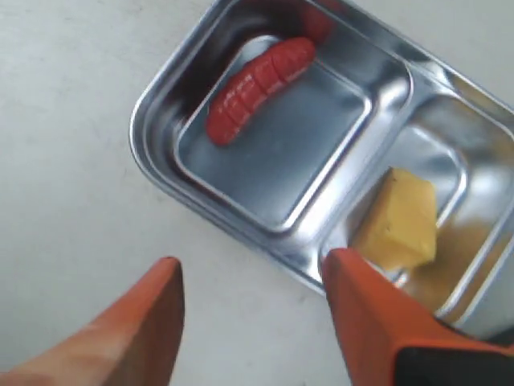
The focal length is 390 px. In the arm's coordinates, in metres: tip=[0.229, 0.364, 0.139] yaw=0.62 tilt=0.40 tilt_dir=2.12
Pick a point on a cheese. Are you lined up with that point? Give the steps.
Cheese: pixel (397, 233)
Where the gripper would land: (250, 247)
Gap right in the picture ≈ 0.086 m
Gap up in the picture ≈ 0.006 m
Picture right, in the arm's axes = (cos(yaw), sin(yaw)) = (cos(0.62), sin(0.62)) = (0.814, 0.581)
Picture up, in the arm's axes = (-sin(yaw), cos(yaw)) = (-0.581, 0.814)
Move = gap right · picture right + gap up · picture up = 0.086 · (0.814, 0.581) + 0.006 · (-0.581, 0.814) = (0.067, 0.055) m
Target = tip + move = (0.229, 0.364) + (0.067, 0.055) = (0.296, 0.419) m
Length of the move = √(0.067² + 0.055²) = 0.087 m
Lined up (within 0.02 m)? 0.087 ≥ 0.02, so no
